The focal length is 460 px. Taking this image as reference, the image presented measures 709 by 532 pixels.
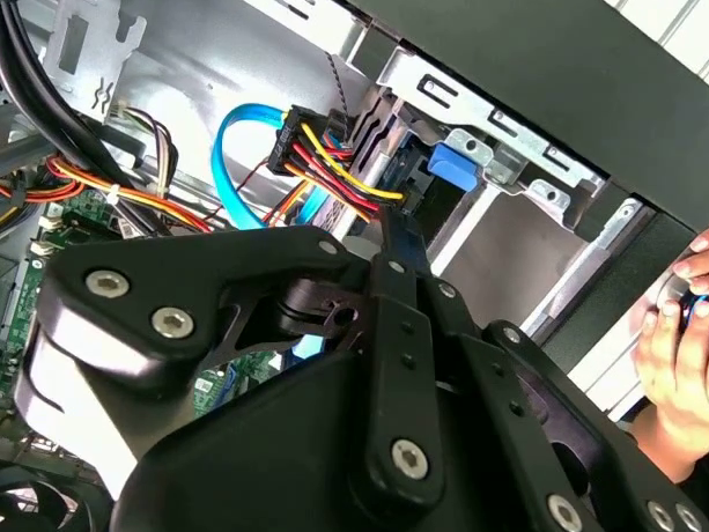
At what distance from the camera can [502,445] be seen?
0.243 feet

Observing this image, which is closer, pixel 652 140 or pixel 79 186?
pixel 652 140

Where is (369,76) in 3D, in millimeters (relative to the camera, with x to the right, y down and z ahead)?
(4, -54, 130)

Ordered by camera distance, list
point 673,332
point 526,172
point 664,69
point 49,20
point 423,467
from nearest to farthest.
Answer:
1. point 423,467
2. point 664,69
3. point 526,172
4. point 49,20
5. point 673,332

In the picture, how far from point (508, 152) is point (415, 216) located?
38 mm

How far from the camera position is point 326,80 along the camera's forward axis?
284 millimetres

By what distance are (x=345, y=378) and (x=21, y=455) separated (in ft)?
1.240

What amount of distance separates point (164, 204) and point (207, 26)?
12.2 cm

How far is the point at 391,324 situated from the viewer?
92 millimetres

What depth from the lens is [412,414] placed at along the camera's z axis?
0.072m

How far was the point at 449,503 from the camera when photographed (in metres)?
0.069

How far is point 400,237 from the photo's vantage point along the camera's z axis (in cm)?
14.2

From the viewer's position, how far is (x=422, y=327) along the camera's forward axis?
9.6 cm

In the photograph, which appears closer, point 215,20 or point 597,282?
point 597,282

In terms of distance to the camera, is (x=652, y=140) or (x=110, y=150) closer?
(x=652, y=140)

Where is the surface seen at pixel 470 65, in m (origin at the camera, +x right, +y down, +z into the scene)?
(0.032, -0.055, 0.125)

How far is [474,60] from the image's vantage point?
0.124m

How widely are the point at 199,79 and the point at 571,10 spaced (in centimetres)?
22.7

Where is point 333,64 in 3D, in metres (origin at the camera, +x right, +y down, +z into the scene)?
(-0.013, -0.124, 0.280)

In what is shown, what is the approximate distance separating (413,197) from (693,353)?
31.7cm

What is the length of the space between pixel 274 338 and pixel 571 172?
0.107 meters

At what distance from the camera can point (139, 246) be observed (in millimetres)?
83

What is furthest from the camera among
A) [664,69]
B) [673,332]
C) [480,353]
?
[673,332]
